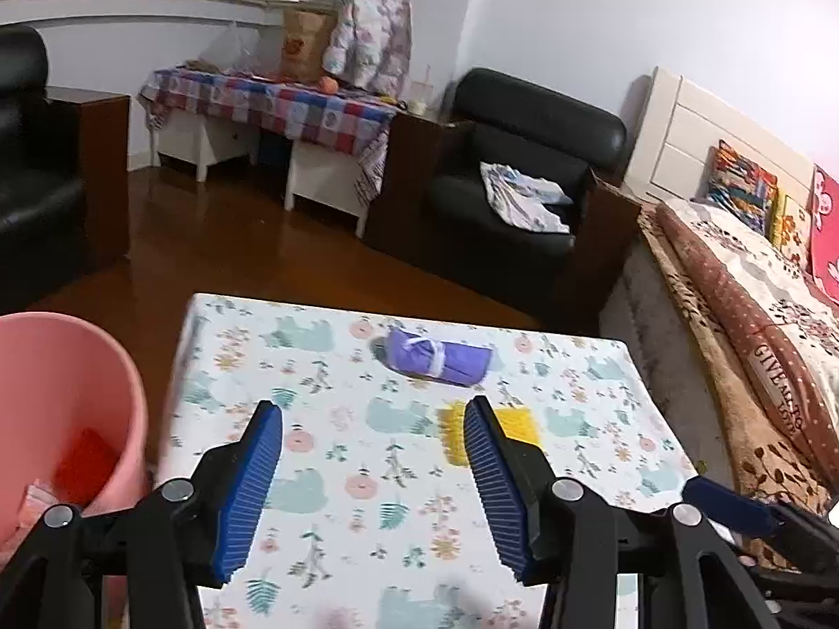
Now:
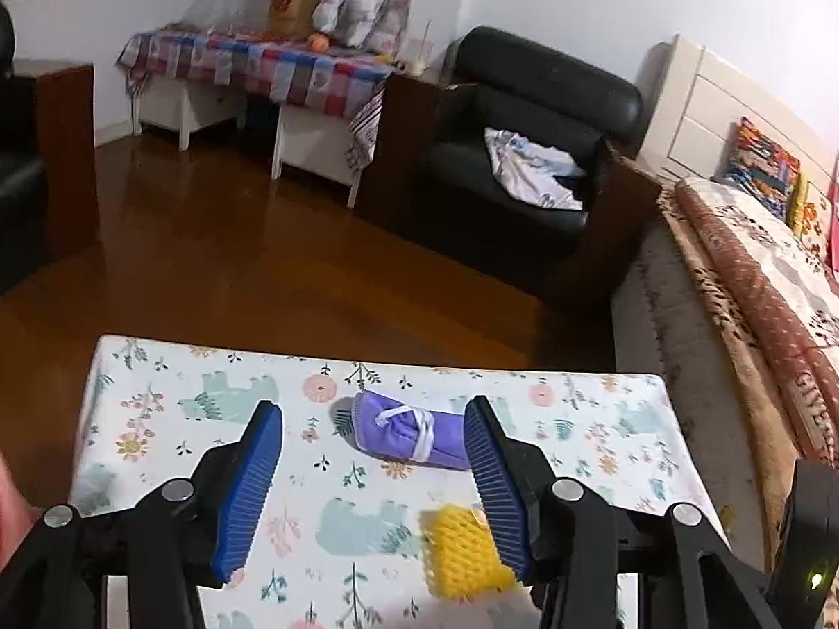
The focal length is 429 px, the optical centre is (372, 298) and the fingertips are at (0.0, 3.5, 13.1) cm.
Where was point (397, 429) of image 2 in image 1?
[418, 351]
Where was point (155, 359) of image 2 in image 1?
[239, 308]
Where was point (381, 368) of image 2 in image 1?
[404, 319]
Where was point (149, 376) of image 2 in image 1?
[235, 318]
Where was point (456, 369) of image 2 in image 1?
[457, 324]
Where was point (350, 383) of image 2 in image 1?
[382, 327]
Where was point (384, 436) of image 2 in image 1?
[409, 356]
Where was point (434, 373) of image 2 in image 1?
[442, 325]
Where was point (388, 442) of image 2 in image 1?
[413, 360]
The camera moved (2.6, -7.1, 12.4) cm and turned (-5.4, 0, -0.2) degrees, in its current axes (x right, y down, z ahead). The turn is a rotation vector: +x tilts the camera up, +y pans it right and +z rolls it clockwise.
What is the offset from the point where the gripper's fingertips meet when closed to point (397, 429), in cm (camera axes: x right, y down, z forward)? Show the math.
Same point in image 1: (418, 351)
Lens distortion: small
With the camera's turn undone = (418, 351) rotated by (5.4, 0, 0.2) degrees = (418, 310)
Shift in y = 310 − 429 = -119 px
Pixels from centre = 310 − 298 = 12 px
Depth = (focal length × move down − pixels from centre × move ahead) / shift = (429 × (-7.1) − 12 × 12.4) / (-119) = (-3045.9 − 148.8) / (-119) = -3194.7 / (-119) = 26.8 cm
Right of the camera ≈ 1.6 cm
Down from the camera ≈ 8.5 cm
Offset = (right, down, depth) − fingertips = (1.6, 8.5, 26.8) − (0.0, 3.5, 13.1) = (1.6, 5.0, 13.7) cm
Between the fingers? no
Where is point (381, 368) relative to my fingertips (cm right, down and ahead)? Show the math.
Same point in image 1: (404, 319)
Lens distortion: small
With the camera's turn undone = (404, 319) rotated by (5.4, 0, 0.2) degrees = (404, 279)
Shift in y = 279 − 368 = -89 px
Pixels from centre = 279 − 298 = -19 px
Depth = (focal length × move down − pixels from centre × move ahead) / shift = (429 × (-7.1) − (-19) × 12.4) / (-89) = (-3045.9 − (-235.6)) / (-89) = -2810.3 / (-89) = 31.6 cm
Right of the camera = (x − centre x) × depth / focal length = (381 − 372) × 31.6 / 429 = 0.7 cm
Down from the camera = (y − centre y) × depth / focal length = (368 − 298) × 31.6 / 429 = 5.2 cm
Offset = (right, down, depth) − fingertips = (0.7, 5.2, 31.6) − (0.0, 3.5, 13.1) = (0.7, 1.7, 18.5) cm
Between the fingers? no
